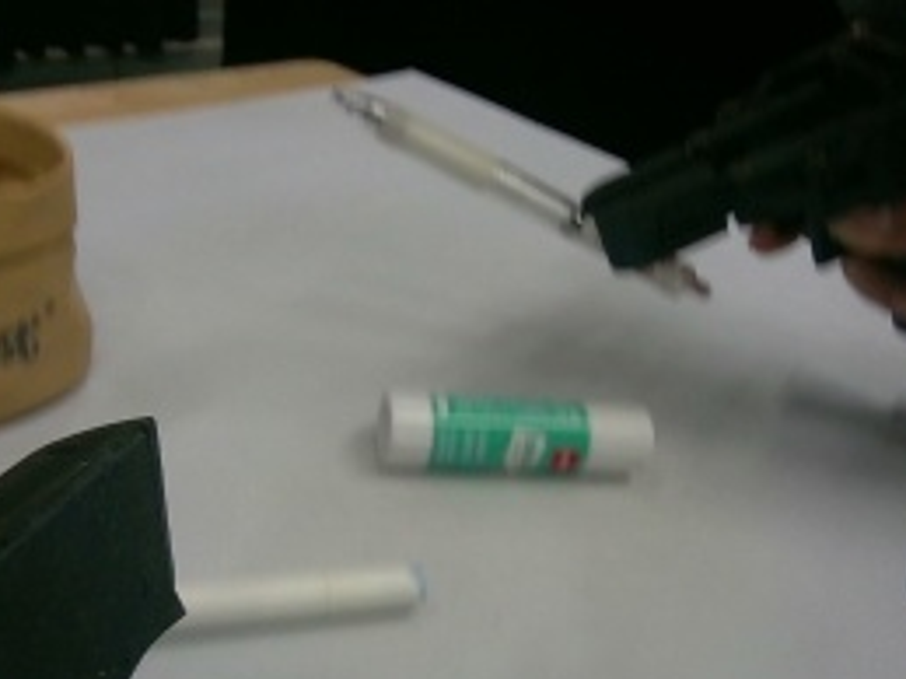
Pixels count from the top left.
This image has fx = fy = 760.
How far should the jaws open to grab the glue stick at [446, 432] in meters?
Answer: 0.025
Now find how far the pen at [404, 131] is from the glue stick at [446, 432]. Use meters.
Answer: 0.095
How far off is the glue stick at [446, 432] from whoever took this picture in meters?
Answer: 0.251
